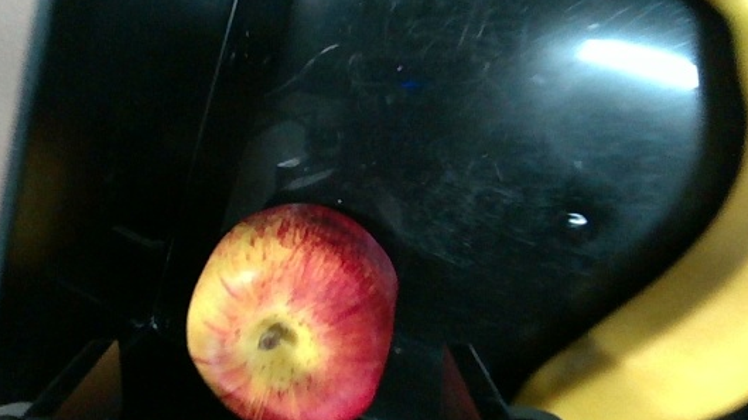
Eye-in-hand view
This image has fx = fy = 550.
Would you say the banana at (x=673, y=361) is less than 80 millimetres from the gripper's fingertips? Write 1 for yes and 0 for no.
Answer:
0
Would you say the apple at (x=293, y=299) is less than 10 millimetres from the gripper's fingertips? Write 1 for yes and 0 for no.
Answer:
0
